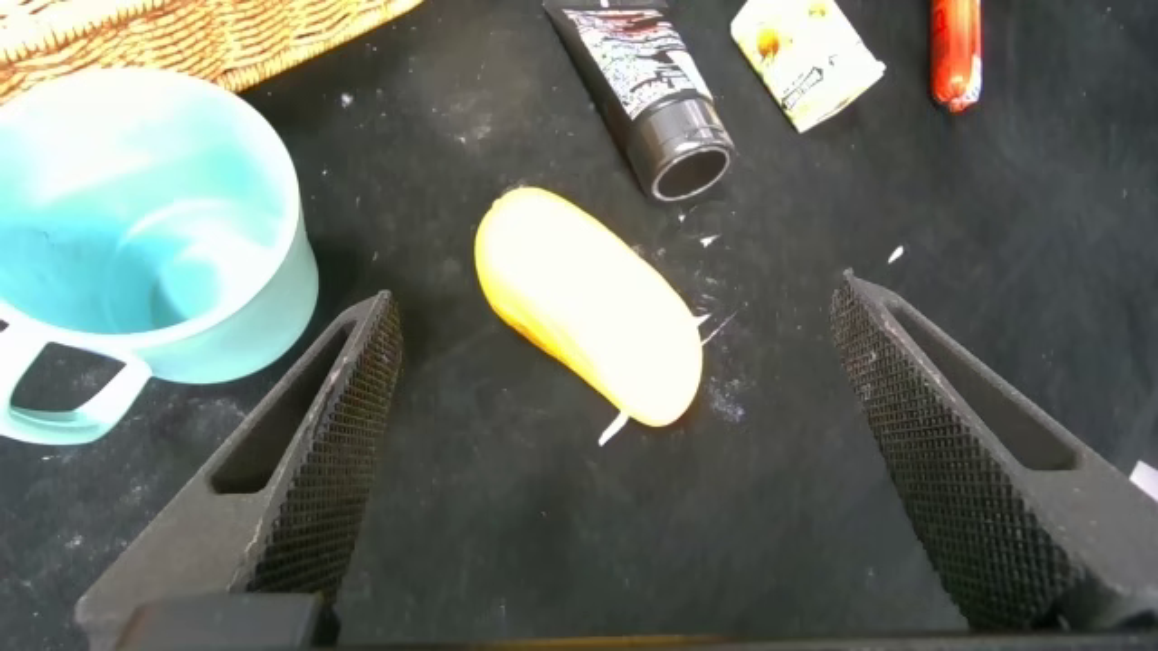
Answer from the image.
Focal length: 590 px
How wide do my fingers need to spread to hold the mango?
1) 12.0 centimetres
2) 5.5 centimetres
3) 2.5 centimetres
2
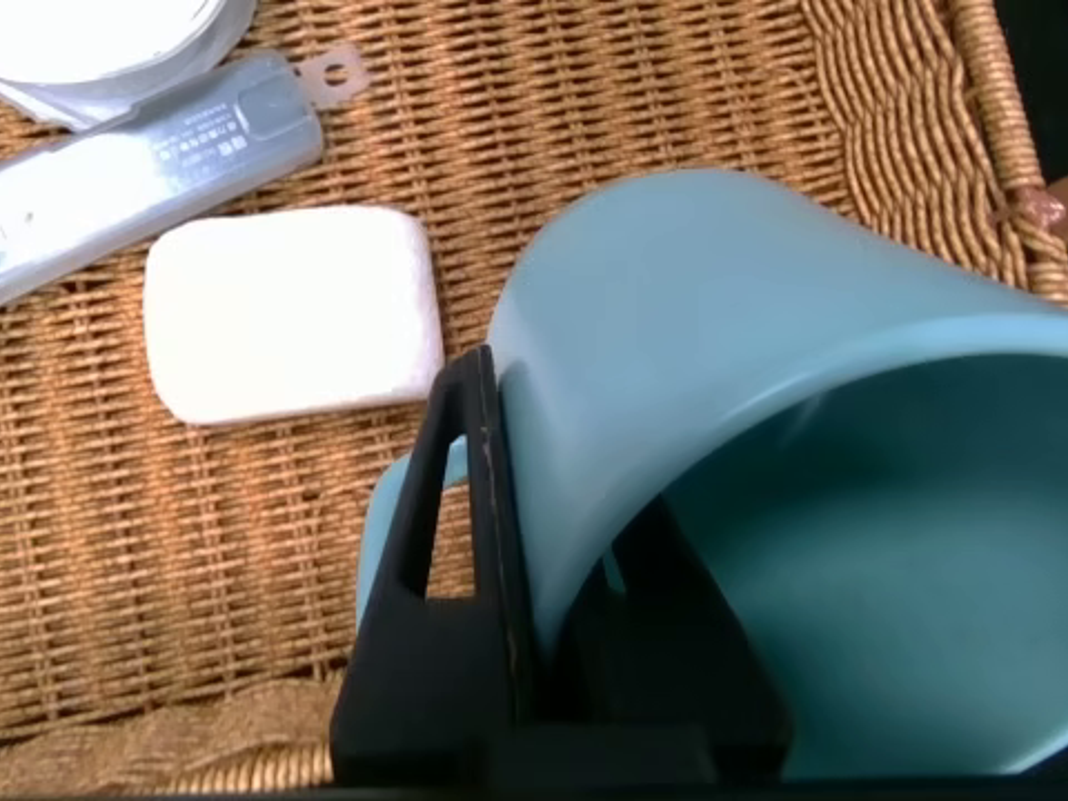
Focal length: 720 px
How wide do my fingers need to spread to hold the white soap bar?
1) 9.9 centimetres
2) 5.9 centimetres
2
